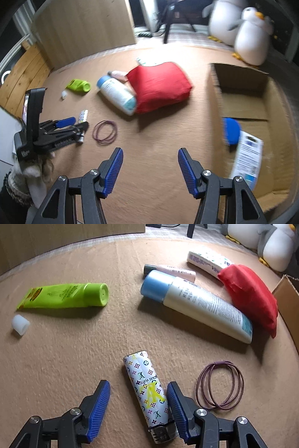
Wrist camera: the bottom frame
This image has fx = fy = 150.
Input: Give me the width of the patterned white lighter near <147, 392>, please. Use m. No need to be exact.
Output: about 0.02 meters
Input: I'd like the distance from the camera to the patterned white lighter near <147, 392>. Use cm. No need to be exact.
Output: about 11 centimeters
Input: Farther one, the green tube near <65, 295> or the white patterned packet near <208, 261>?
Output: the white patterned packet
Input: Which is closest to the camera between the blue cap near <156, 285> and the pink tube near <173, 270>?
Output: the blue cap
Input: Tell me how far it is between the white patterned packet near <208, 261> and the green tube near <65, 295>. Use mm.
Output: about 212 millimeters
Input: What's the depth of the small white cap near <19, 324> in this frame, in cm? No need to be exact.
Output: about 14 centimeters
